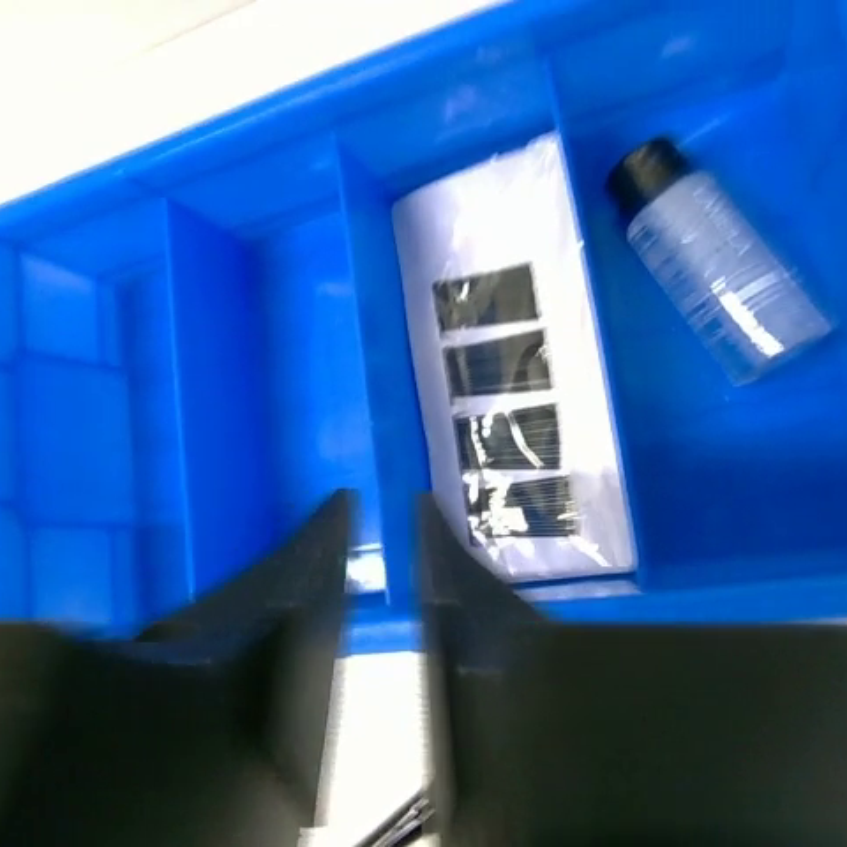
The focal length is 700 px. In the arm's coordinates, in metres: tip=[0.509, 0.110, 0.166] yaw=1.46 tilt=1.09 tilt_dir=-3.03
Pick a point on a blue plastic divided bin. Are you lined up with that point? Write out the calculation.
Blue plastic divided bin: at (191, 369)
Going straight down, the gripper lands at: (525, 521)
Gap right in the picture ≈ -0.126 m
Gap up in the picture ≈ 0.062 m
Picture right, in the arm's axes = (cos(yaw), sin(yaw)) = (cos(1.46), sin(1.46)) = (0.111, 0.994)
Picture up, in the arm's axes = (-sin(yaw), cos(yaw)) = (-0.994, 0.111)
Move = gap right × picture right + gap up × picture up = -0.126 × (0.111, 0.994) + 0.062 × (-0.994, 0.111) = (-0.076, -0.118) m
New position = tip + move = (0.509, 0.110) + (-0.076, -0.118) = (0.433, -0.008) m
Distance to move = √((-0.076)² + (-0.118)²) = 0.140 m
Lined up (within 0.02 m)? 0.140 ≥ 0.02, so no
